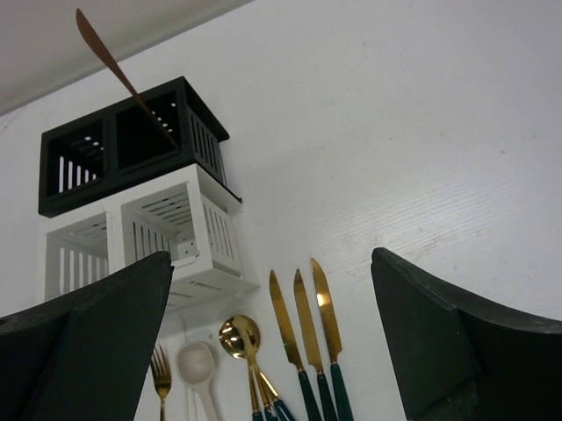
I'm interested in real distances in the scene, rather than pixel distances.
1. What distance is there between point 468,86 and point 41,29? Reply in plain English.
25.4 inches
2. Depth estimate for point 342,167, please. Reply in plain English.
Roughly 17.2 inches.
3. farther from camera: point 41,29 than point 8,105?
No
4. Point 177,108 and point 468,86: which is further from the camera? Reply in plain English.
Point 468,86 is further away.
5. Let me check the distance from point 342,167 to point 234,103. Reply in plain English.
7.7 inches or so.
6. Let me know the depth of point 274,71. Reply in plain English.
Maybe 20.1 inches.
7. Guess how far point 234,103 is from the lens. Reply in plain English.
The camera is 20.2 inches from point 234,103.
